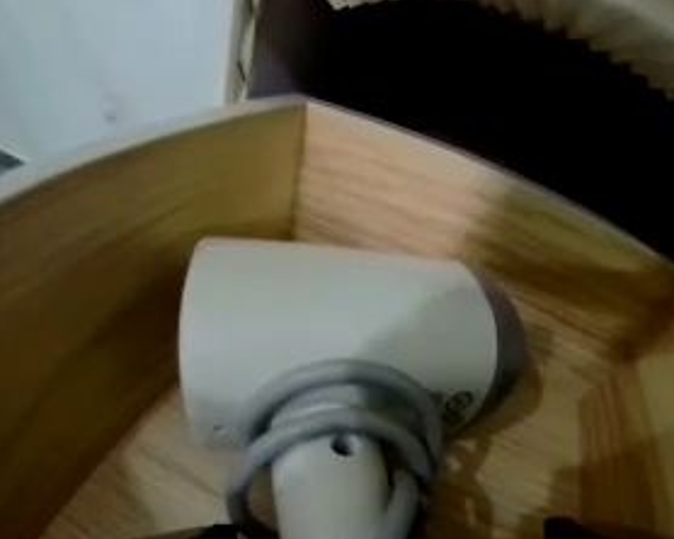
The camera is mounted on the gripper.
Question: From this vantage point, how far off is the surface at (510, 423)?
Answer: 14.3 centimetres

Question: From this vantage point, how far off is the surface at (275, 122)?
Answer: 15.7 centimetres

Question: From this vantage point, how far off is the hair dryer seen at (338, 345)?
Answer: 9.4 centimetres

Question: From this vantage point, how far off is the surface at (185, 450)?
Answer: 12.4 centimetres

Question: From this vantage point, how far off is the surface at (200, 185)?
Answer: 13.0 centimetres

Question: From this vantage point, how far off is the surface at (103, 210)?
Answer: 9.5 centimetres

